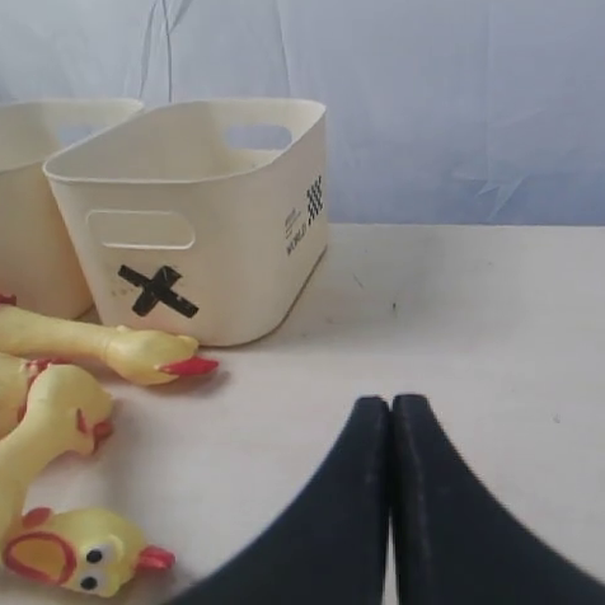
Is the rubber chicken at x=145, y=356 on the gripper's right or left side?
left
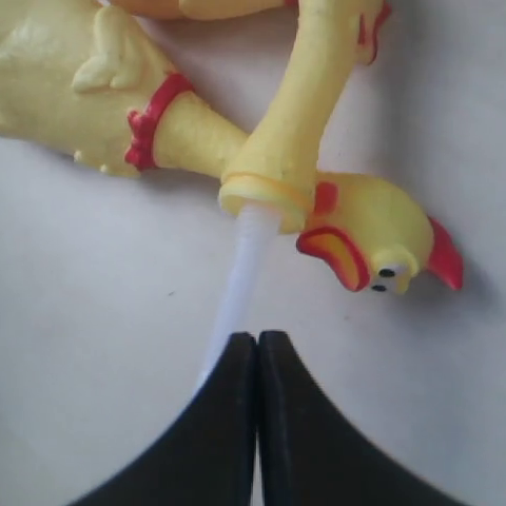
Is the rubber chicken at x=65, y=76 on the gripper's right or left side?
left
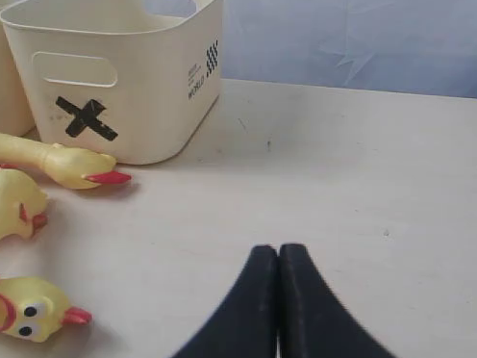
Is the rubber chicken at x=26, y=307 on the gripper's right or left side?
left
